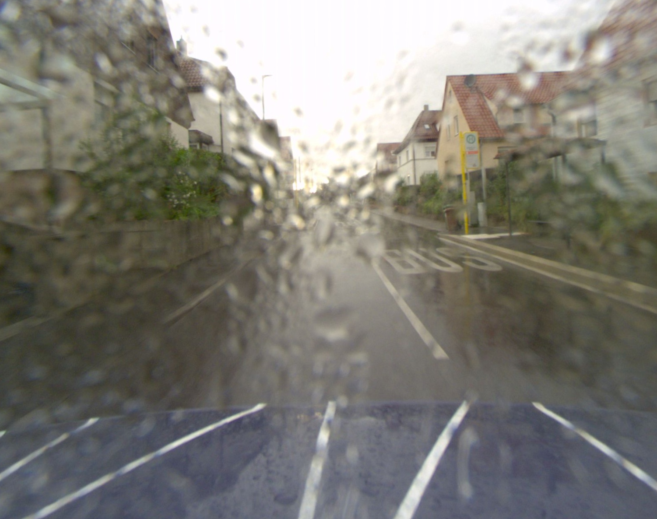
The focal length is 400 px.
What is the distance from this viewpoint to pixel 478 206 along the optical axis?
16993mm

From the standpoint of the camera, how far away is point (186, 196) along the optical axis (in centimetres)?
1023

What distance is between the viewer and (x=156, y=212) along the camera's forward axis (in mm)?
9286

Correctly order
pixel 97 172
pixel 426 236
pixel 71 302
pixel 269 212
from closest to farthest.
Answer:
pixel 71 302
pixel 97 172
pixel 269 212
pixel 426 236

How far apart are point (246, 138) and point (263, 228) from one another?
9.63 metres

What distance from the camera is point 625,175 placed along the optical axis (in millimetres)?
11315

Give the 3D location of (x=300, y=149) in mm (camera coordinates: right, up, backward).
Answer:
(-3393, 13641, -47549)

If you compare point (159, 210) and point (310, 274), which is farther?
point (159, 210)

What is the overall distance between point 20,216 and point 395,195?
126 ft

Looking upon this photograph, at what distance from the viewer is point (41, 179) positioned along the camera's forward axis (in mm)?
8197

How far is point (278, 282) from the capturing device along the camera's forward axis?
8.40 metres

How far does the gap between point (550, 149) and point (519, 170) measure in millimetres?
7487

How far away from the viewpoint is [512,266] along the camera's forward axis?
29.5 ft

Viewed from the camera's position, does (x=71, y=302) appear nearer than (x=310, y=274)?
Yes

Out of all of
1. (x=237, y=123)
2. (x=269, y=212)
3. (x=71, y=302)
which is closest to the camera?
(x=71, y=302)

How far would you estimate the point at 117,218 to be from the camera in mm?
8778

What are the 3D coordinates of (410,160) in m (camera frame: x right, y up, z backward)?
(8.84, 10.77, -41.96)

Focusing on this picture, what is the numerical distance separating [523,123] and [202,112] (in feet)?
62.4

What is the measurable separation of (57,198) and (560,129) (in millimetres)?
15809

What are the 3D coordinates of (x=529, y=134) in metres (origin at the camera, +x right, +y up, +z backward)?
(11.65, 7.23, -22.09)

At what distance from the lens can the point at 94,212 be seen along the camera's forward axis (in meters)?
9.81

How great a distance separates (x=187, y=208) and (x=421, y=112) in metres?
40.4

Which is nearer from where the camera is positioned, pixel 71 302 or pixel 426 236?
pixel 71 302
